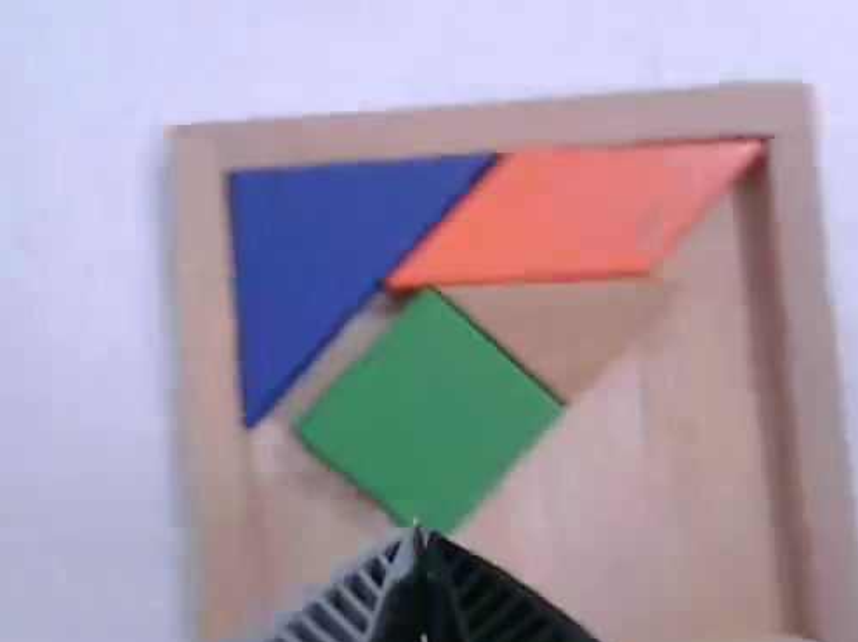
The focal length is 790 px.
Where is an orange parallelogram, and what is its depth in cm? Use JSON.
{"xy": [582, 212], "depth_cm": 13.9}
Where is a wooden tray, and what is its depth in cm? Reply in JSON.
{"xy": [820, 436], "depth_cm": 14.0}
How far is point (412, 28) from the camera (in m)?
0.14
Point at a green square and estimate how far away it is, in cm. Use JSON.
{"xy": [426, 408], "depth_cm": 13.8}
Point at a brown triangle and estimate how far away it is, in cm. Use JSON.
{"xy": [565, 320], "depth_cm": 13.9}
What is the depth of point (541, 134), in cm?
13.8
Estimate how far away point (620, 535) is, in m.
0.14
